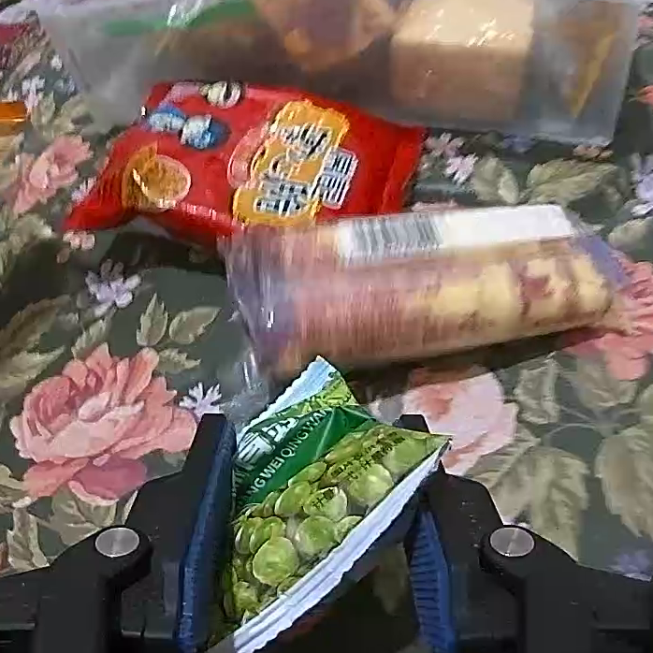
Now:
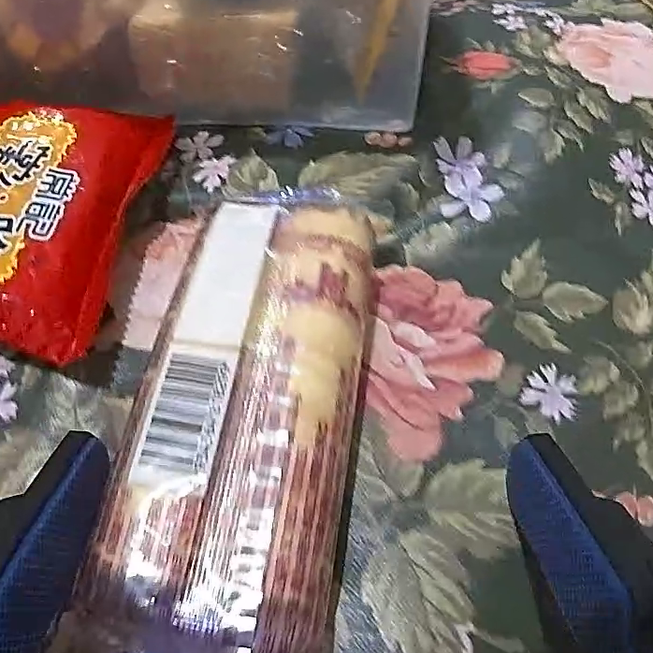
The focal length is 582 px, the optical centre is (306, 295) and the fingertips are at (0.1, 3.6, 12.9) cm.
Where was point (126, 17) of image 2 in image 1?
[389, 34]
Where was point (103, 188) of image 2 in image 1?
[376, 171]
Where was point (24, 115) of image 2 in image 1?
[299, 104]
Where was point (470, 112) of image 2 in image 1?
[651, 134]
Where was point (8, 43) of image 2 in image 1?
[281, 43]
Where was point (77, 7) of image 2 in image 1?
[347, 22]
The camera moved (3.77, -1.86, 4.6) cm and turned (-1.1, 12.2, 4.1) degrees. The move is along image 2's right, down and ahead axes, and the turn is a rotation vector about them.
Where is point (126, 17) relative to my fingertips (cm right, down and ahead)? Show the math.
Match in image 1: (389, 34)
Lens distortion: too large to triangulate
Estimated depth ~ 15.1 cm
Right of the camera ~ -5.3 cm
Down from the camera ~ -8.2 cm
Offset = (right, down, depth) - fingertips = (-5.3, -8.2, 15.1) - (0.1, 3.6, 12.9) = (-5.4, -11.8, 2.2) cm
Between the fingers? no
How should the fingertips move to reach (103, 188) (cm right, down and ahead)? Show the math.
Match in image 1: (376, 171)
Lens distortion: too large to triangulate
Estimated depth ~ 16.1 cm
Right of the camera ~ -6.0 cm
Down from the camera ~ -3.1 cm
Offset = (right, down, depth) - fingertips = (-6.0, -3.1, 16.1) - (0.1, 3.6, 12.9) = (-6.1, -6.7, 3.2) cm
Between the fingers? no
